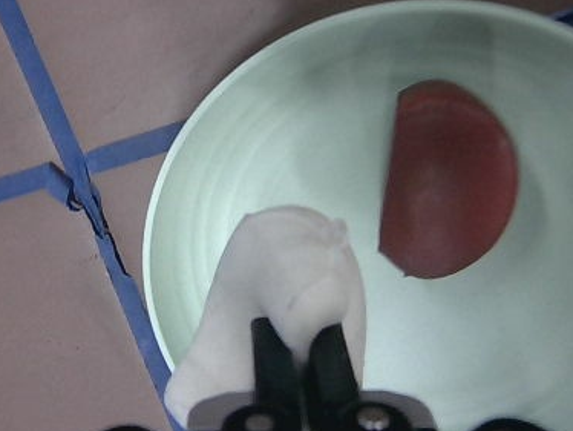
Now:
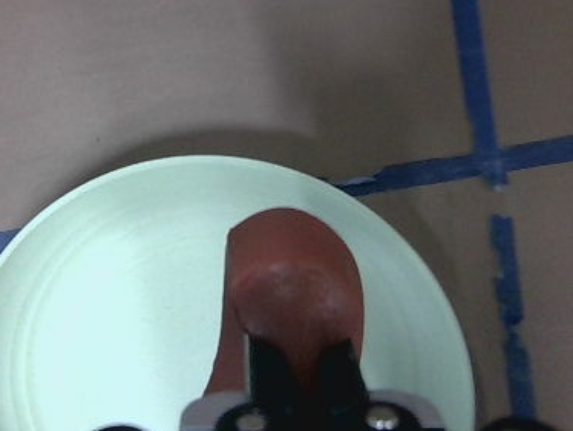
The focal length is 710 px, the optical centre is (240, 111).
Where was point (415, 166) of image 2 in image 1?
out of view
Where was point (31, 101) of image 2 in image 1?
out of view
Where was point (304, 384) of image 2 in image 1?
on the gripper
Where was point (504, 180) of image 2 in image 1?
out of view
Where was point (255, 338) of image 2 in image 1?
on the gripper
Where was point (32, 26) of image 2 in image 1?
out of view
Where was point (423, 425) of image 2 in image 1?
on the gripper
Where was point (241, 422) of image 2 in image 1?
on the gripper
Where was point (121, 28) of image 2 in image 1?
out of view
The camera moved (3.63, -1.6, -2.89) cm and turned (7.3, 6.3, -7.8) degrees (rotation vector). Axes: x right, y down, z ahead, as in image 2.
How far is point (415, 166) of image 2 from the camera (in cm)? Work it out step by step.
In image 1: out of view, so can't triangulate
Estimated depth: about 27.9 cm
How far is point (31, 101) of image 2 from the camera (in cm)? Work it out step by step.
In image 1: out of view, so can't triangulate
Estimated depth: about 28.8 cm
